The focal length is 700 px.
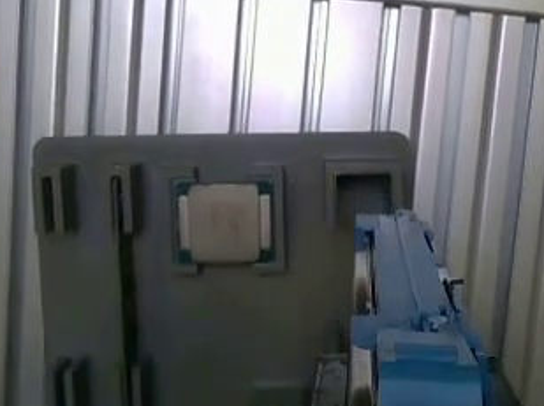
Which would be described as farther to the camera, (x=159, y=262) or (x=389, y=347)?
(x=159, y=262)

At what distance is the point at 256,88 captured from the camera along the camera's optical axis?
0.384 m

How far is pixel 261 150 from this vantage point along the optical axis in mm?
382

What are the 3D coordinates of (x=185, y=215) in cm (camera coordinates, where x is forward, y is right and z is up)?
(37.8, -4.5, -0.6)

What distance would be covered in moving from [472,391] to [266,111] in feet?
0.931

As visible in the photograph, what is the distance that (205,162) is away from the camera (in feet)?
1.254

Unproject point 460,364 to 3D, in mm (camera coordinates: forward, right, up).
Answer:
(119, 33, -28)

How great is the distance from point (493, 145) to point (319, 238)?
4.37 inches

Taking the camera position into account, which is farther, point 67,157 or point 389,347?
point 67,157

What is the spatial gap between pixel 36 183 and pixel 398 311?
0.263 metres

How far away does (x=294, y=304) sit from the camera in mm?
393

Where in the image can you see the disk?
(409, 324)

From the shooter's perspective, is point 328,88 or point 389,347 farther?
point 328,88

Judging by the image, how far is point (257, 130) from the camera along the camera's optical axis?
38.7 cm

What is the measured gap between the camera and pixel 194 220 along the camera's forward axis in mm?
376

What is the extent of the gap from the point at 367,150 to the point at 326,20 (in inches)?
2.94

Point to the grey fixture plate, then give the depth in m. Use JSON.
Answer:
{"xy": [224, 269], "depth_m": 0.391}

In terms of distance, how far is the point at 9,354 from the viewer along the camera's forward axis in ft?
1.371

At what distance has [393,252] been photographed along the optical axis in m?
0.202
